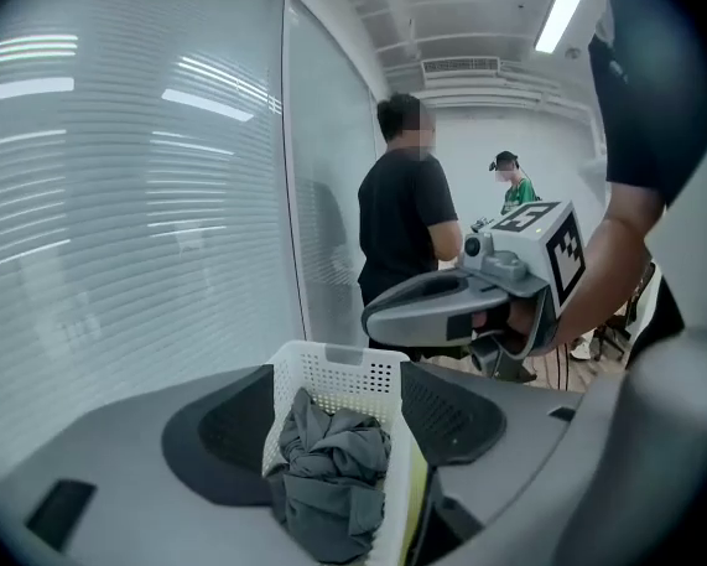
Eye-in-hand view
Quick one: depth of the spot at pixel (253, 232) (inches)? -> Around 18.4in.
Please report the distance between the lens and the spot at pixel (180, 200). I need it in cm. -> Around 27.2cm.
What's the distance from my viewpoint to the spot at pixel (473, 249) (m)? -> Around 0.153m.
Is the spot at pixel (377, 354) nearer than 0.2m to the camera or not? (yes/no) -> No.
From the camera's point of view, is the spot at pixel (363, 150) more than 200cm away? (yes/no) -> No.
